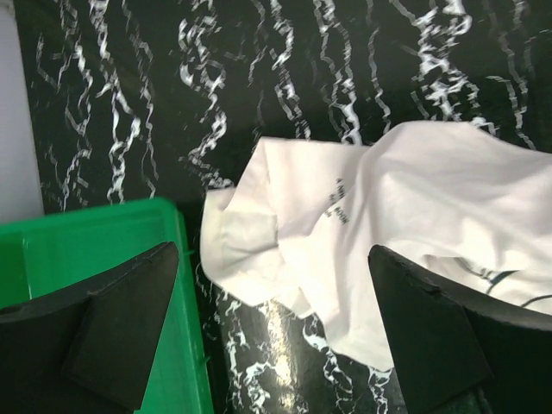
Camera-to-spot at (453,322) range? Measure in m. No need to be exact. about 0.08 m
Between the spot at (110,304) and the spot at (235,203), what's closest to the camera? the spot at (110,304)
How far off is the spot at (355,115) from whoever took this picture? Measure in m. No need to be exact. about 0.38 m
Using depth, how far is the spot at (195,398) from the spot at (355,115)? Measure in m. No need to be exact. about 0.34 m
